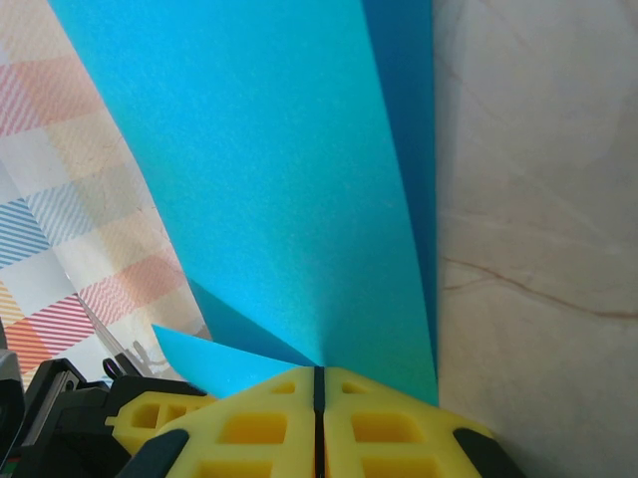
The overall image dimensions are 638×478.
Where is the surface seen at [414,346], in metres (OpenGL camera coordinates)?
(0.017, -0.018, -0.066)

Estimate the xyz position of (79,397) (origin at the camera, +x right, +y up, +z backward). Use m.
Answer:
(-0.095, -0.064, -0.157)

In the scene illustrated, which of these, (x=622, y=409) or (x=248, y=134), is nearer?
(x=622, y=409)

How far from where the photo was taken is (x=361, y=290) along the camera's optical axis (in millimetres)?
69

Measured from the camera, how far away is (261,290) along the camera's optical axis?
0.098 m

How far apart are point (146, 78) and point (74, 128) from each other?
0.102 meters

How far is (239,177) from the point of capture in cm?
8.0

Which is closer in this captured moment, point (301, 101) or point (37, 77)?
point (301, 101)

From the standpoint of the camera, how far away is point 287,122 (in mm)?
62

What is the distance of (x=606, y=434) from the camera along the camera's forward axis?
0.047 m

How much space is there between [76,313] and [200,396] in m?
0.621

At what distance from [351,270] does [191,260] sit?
0.071 meters

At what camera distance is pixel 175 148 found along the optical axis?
0.094 metres

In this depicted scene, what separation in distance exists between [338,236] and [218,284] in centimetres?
6.2

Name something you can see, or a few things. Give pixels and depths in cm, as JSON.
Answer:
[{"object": "paper layers", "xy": [270, 179], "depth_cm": 7.2}]

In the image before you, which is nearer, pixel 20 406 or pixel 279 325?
pixel 279 325

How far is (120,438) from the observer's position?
149 mm

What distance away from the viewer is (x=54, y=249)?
1.936ft
